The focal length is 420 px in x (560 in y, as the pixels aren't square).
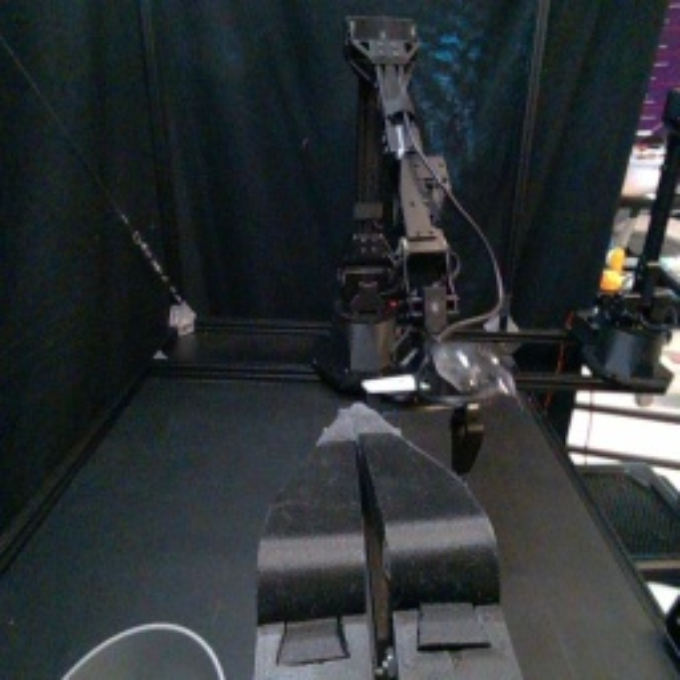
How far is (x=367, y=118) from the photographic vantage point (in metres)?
0.699

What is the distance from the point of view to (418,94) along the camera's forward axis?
97.9 cm

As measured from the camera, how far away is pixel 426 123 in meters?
0.995

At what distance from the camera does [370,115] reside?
700 mm
